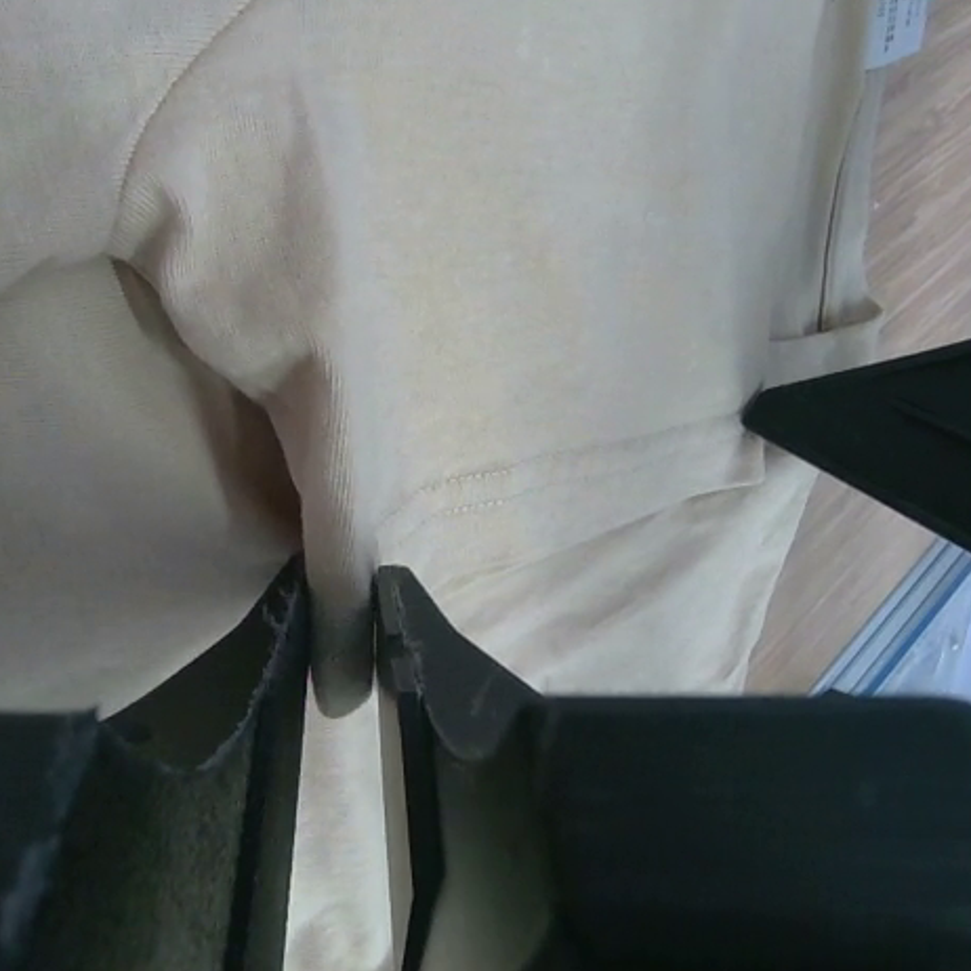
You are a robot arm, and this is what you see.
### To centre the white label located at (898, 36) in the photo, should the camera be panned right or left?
Right.

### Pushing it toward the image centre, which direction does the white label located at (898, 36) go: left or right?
Left.

